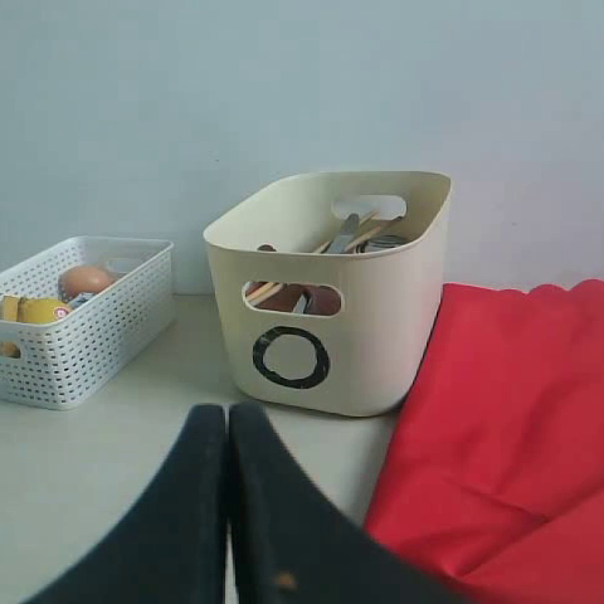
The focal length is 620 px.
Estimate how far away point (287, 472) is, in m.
0.090
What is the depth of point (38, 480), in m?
0.467
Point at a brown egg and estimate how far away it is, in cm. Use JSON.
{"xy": [81, 279], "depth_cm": 71.3}
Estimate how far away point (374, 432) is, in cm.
47.8
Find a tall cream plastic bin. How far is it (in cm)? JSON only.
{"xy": [349, 364], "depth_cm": 46.5}
